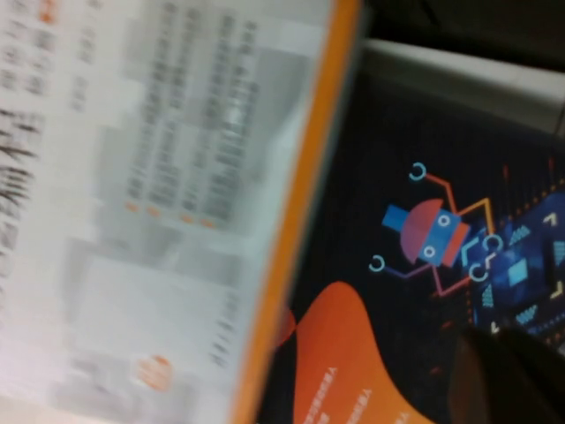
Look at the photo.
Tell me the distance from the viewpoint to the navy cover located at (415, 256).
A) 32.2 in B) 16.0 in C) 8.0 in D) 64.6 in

C

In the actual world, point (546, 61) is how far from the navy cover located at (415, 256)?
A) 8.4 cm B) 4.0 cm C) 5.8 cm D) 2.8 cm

A

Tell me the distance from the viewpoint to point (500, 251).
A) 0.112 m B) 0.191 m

B

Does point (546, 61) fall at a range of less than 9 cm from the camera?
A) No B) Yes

A

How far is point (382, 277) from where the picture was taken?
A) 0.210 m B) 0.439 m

A

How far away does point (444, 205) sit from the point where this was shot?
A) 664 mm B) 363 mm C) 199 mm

C

